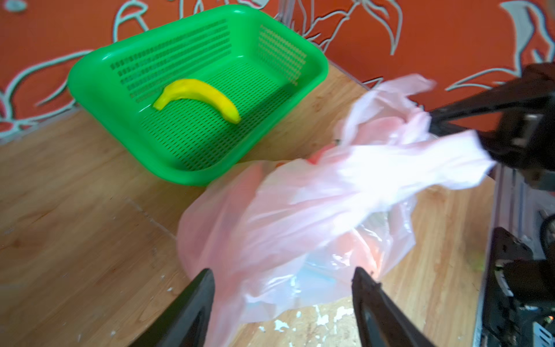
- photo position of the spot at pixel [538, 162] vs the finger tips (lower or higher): Higher
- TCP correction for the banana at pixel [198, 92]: Left: 15.7 cm, then up: 4.0 cm
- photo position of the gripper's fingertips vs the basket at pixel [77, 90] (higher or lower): Lower
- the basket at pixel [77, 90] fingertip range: 34.1 cm
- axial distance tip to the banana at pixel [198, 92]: 33.4 cm
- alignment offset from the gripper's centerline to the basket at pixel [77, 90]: Left: 26.4 cm, then up: 5.8 cm
